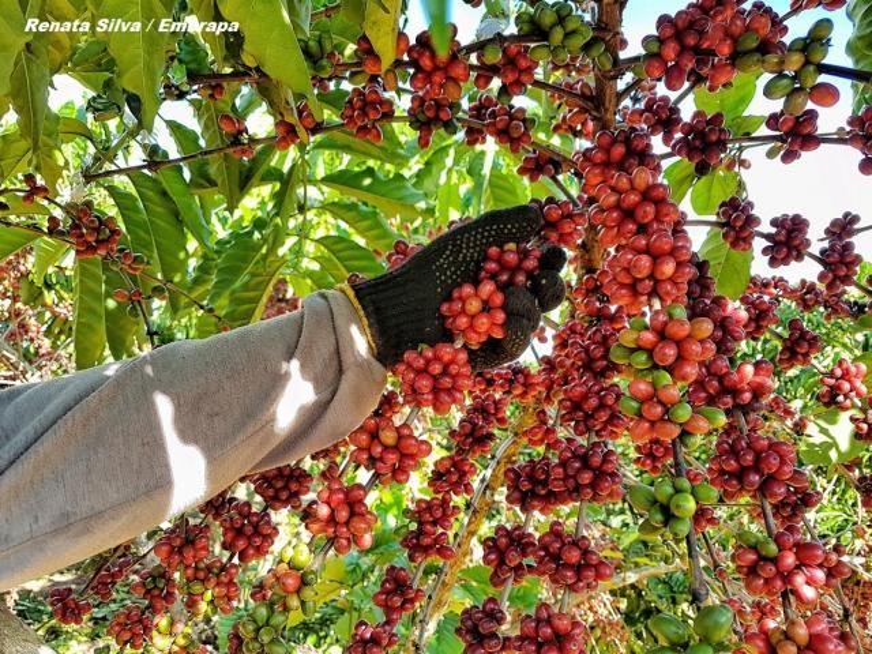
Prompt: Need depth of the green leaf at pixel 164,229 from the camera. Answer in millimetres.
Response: 1023

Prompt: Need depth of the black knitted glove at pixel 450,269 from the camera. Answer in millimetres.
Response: 734

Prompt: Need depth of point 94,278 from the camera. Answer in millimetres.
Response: 1035

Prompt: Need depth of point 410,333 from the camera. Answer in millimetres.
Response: 728

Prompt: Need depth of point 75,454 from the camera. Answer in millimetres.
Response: 638

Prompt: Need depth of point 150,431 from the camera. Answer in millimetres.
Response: 647

